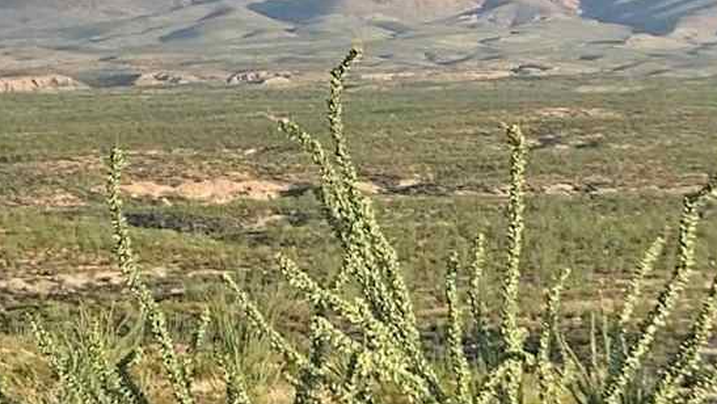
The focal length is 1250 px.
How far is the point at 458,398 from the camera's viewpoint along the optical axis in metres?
3.38

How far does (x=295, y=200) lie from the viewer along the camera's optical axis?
35267 mm

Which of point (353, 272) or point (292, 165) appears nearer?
point (353, 272)

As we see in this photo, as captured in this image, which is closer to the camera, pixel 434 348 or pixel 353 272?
pixel 353 272

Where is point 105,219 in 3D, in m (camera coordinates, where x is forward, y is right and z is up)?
(28.87, -5.93, -0.42)

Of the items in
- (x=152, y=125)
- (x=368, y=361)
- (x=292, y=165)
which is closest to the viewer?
(x=368, y=361)

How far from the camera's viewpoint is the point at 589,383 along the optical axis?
571cm

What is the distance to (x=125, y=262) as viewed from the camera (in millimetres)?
3470

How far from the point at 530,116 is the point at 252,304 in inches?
2613

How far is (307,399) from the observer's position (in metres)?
3.58

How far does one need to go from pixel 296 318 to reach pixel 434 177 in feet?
86.9

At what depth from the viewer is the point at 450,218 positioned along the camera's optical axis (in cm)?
3001

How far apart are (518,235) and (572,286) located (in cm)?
1676

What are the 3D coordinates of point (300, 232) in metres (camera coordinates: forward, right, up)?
(27.90, -1.30, -0.69)

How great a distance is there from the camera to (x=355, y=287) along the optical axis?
14.9 ft

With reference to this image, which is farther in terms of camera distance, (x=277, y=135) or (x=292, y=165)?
(x=277, y=135)

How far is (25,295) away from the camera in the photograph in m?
19.5

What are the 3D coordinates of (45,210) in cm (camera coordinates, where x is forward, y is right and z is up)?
(3190, -816, -23)

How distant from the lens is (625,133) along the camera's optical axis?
5879cm

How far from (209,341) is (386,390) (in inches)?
121

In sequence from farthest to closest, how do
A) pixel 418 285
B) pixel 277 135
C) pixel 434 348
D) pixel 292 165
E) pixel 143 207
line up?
pixel 277 135 → pixel 292 165 → pixel 143 207 → pixel 418 285 → pixel 434 348

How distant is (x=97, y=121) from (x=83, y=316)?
211 feet

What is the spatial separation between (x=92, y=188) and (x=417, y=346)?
34.6 m
